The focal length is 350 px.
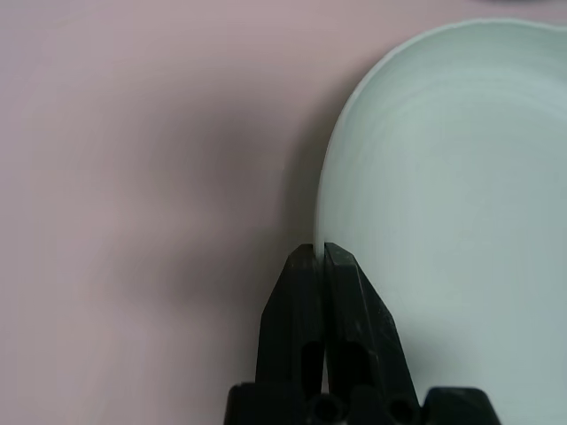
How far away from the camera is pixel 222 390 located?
0.505ft

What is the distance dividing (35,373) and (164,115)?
128mm

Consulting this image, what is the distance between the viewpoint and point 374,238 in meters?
0.140

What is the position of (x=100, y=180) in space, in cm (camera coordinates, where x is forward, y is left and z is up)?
(15.8, 8.4, 1.5)

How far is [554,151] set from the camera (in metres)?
0.152

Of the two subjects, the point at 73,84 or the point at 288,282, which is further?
the point at 73,84

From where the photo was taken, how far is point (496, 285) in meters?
0.146

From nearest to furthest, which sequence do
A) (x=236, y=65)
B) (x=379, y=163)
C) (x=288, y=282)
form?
1. (x=288, y=282)
2. (x=379, y=163)
3. (x=236, y=65)

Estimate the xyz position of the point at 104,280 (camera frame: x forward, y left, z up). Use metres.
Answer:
(0.155, 0.080, -0.030)

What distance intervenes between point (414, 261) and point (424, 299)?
1.6cm

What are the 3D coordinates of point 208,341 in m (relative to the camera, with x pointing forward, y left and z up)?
(0.155, 0.034, -0.057)

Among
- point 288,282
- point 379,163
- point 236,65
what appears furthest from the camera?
point 236,65

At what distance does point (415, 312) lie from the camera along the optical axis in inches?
5.60

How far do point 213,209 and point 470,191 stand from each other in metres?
0.112

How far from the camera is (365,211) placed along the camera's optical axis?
14.1 cm

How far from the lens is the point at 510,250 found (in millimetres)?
147

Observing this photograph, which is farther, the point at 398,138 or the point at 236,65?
the point at 236,65

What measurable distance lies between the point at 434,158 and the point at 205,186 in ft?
0.332

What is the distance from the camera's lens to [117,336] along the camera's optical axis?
0.154m

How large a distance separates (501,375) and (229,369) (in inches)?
4.56

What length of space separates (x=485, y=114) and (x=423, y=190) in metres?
0.045

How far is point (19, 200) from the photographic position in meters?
0.156

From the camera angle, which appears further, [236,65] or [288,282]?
[236,65]
